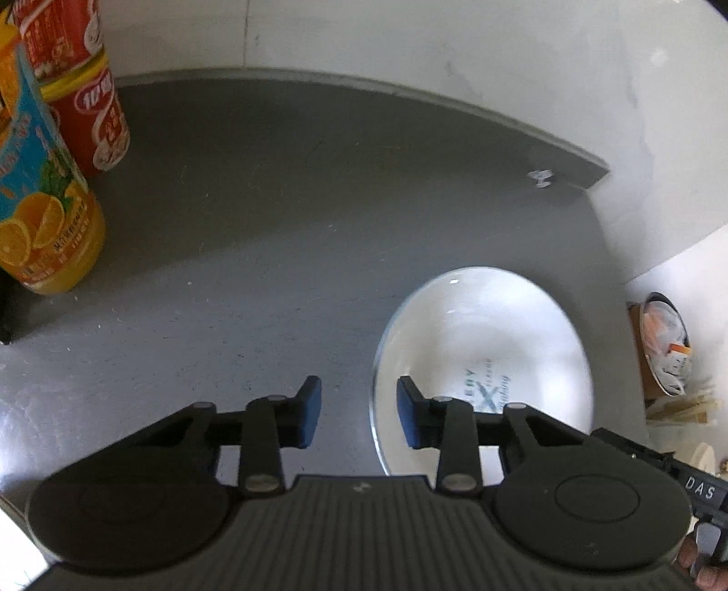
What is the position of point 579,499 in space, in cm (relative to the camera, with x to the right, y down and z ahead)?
(4.3, 3.8, 4.7)

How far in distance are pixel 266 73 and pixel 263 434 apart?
0.844 ft

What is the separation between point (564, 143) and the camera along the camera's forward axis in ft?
0.953

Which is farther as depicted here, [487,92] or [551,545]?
[487,92]

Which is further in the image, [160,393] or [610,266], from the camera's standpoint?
[610,266]

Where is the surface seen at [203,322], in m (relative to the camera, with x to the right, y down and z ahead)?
(-0.097, 0.011, 0.194)

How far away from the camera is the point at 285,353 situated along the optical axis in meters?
0.201

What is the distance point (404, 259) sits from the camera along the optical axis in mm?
244

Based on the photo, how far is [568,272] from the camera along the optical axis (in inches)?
11.36

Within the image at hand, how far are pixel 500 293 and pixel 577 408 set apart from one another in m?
0.107

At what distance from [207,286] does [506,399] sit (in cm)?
21.6

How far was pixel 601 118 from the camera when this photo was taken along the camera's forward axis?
0.829ft

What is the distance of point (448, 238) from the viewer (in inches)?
10.27

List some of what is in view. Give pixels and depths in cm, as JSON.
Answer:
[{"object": "white plate", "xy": [482, 345], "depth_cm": 22.4}, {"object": "grey bench", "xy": [273, 205], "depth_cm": 23.2}]

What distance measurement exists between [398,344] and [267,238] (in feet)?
0.371

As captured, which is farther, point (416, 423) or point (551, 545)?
point (416, 423)

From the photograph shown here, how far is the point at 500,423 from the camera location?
0.090 metres

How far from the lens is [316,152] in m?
0.257
